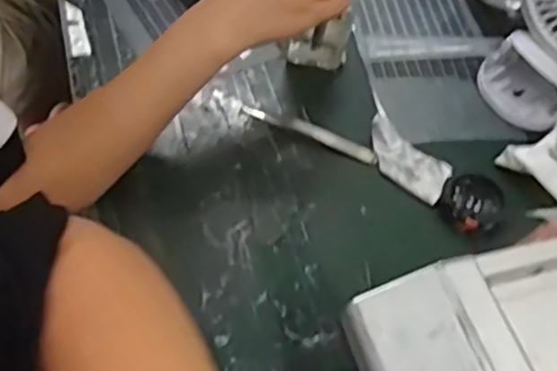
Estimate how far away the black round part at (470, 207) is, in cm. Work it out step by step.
Edges: (435, 205), (505, 204)
Actual size: about 5.8 cm
Apparent size = sqrt((505 - 435)^2 + (205 - 204)^2) = 70 px
Focal length: about 670 px
Distance = focal length * actual size / apparent size = 670 * 5.8 / 70 = 55.5 cm
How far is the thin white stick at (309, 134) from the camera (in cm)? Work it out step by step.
Edges: (244, 106), (377, 160)
Actual size: about 12.8 cm
Apparent size = sqrt((377 - 244)^2 + (160 - 106)^2) = 144 px
Distance = focal length * actual size / apparent size = 670 * 12.8 / 144 = 59.6 cm
